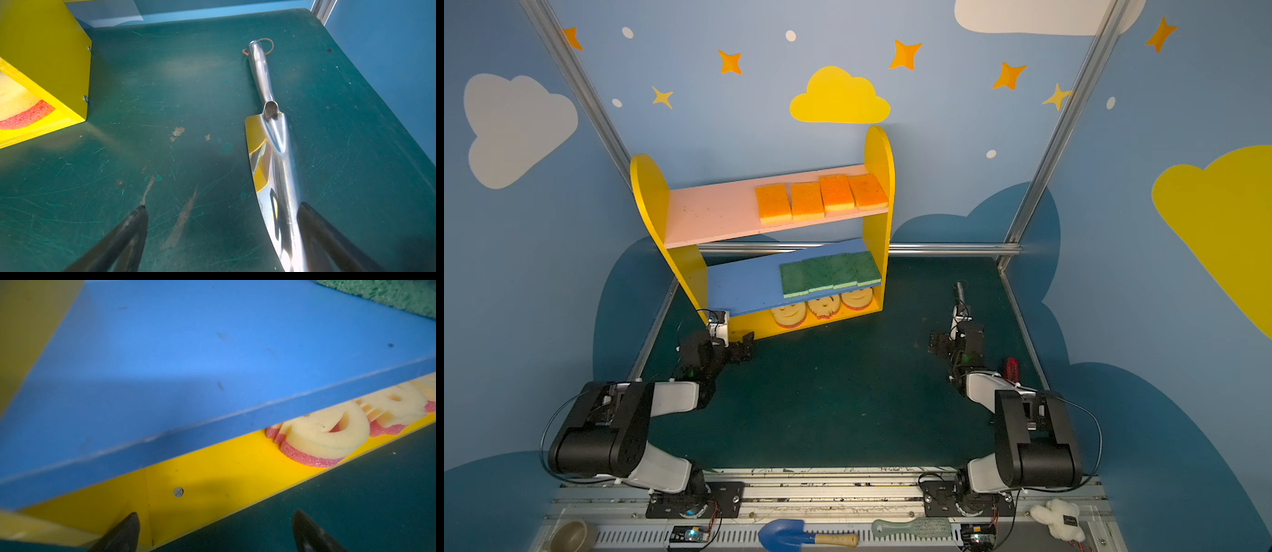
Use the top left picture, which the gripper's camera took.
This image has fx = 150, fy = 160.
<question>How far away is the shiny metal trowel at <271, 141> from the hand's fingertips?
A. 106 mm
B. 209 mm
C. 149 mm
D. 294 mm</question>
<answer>A. 106 mm</answer>
